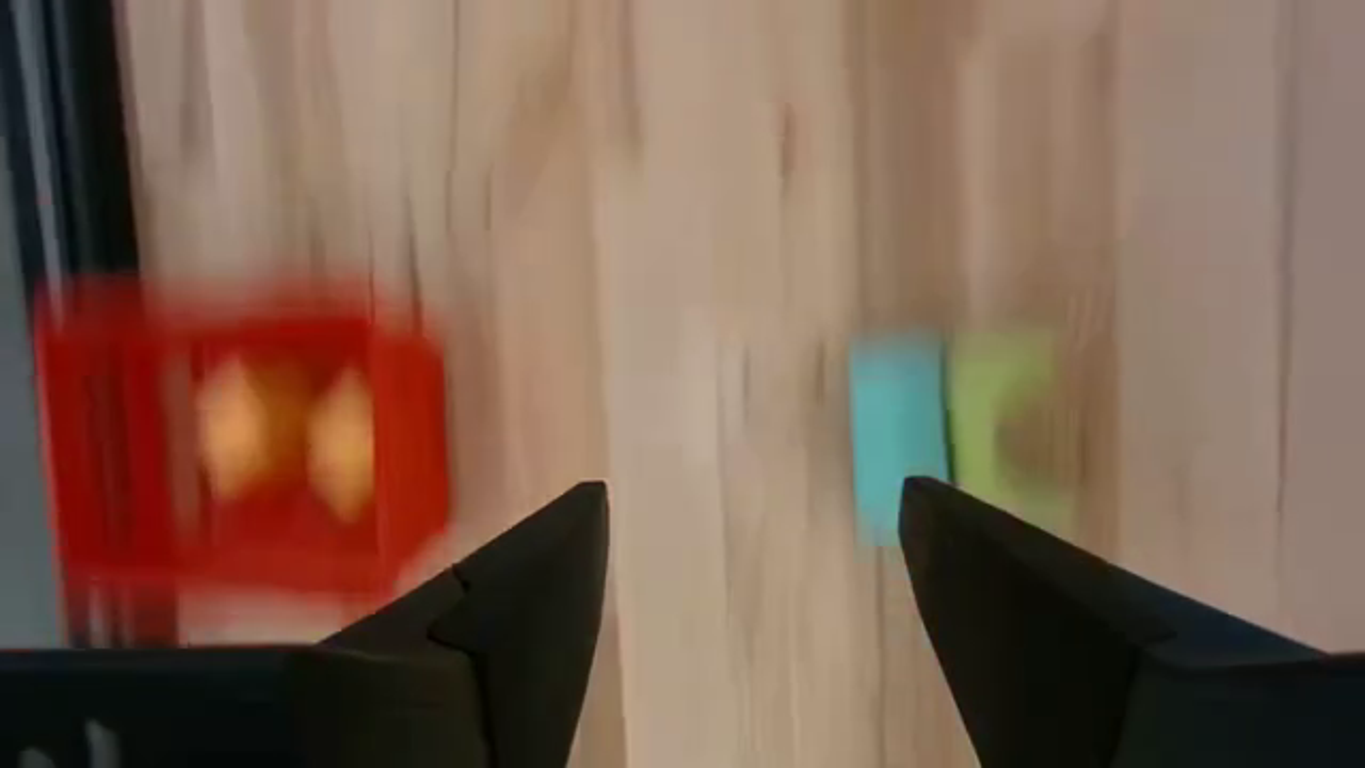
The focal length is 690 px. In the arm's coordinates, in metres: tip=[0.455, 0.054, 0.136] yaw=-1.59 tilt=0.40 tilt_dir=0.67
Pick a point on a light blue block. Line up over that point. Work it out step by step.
Light blue block: at (896, 434)
Spot straight below the gripper: (823, 431)
Gap right in the picture ≈ 0.024 m
Gap up in the picture ≈ 0.001 m
Picture right, in the arm's axes = (cos(yaw), sin(yaw)) = (cos(-1.59), sin(-1.59)) = (-0.019, -1.000)
Picture up, in the arm's axes = (-sin(yaw), cos(yaw)) = (1.000, -0.019)
Move = gap right × picture right + gap up × picture up = 0.024 × (-0.019, -1.000) + 0.001 × (1.000, -0.019) = (0.001, -0.024) m
Goal = tip + move = (0.455, 0.054) + (0.001, -0.024) = (0.456, 0.030) m
Length of the move = √(0.001² + (-0.024)²) = 0.024 m
Lined up to begin with (within 0.02 m)? 0.024 ≥ 0.02, so no
